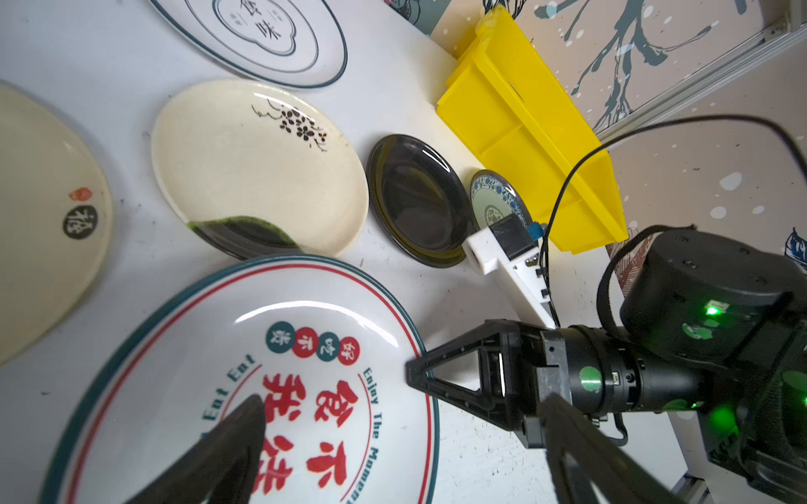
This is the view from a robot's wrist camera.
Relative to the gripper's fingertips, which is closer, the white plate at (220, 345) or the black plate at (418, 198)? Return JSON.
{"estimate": "white plate"}

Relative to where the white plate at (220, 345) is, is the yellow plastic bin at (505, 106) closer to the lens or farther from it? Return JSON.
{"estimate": "farther"}

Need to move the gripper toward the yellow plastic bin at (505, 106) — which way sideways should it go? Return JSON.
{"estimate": "right"}

